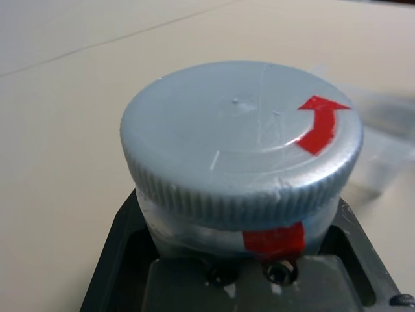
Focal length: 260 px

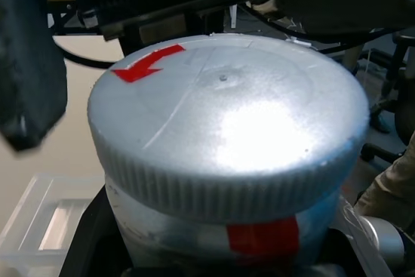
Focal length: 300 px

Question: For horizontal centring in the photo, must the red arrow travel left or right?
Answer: right

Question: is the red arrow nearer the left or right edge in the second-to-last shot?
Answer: right

